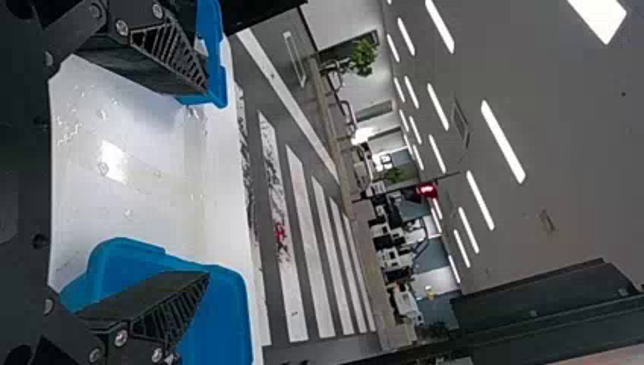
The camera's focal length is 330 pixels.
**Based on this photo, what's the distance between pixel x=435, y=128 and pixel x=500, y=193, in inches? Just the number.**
100.6

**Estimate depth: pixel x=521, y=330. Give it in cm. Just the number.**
135.0

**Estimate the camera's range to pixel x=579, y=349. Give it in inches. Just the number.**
54.0

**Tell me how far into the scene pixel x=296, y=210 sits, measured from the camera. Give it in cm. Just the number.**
368.5

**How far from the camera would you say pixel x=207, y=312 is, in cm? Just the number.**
44.0

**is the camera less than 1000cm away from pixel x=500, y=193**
yes

